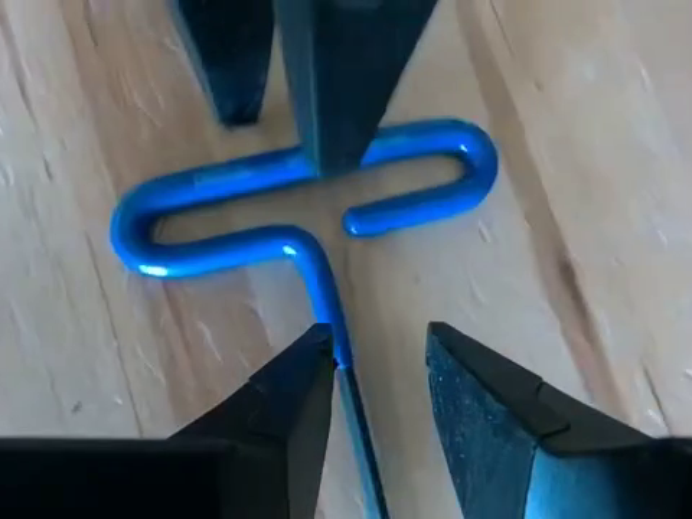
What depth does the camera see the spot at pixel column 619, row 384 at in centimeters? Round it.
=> That's 13 centimeters.
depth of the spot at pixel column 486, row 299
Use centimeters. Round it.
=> The spot at pixel column 486, row 299 sits about 13 centimeters away.
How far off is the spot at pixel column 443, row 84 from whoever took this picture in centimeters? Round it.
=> Looks like 14 centimeters.
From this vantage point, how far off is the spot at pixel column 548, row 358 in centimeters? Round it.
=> That's 13 centimeters.
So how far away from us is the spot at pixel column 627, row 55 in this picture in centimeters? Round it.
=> About 14 centimeters.
